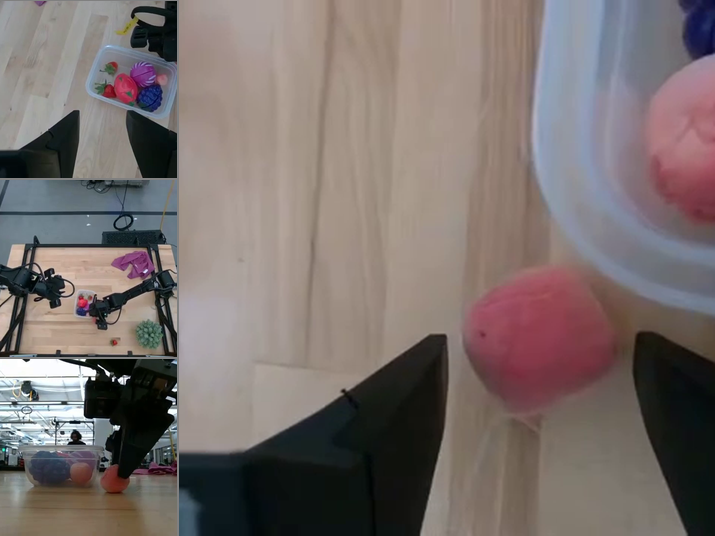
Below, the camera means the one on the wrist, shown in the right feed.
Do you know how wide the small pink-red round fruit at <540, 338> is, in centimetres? 3.2 centimetres
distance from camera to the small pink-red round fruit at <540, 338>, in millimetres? 102 millimetres
